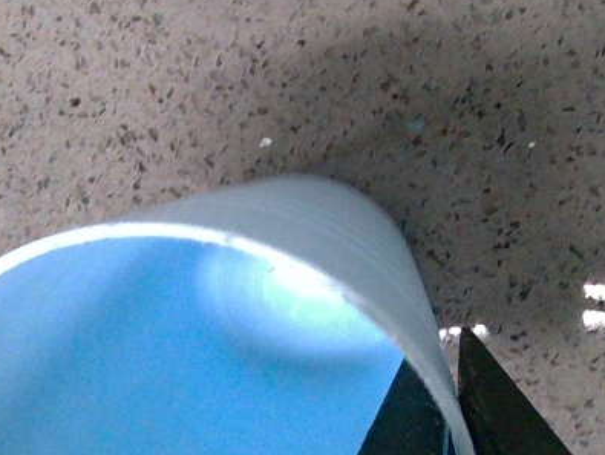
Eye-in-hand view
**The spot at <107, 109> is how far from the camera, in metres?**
0.163 metres

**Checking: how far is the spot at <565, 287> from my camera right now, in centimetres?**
13.6 centimetres

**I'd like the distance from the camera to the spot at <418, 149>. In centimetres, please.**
14.1 centimetres

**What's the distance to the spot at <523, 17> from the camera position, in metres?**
0.130 metres

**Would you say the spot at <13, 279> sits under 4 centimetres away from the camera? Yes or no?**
no

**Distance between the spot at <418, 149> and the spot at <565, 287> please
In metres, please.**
0.047 metres

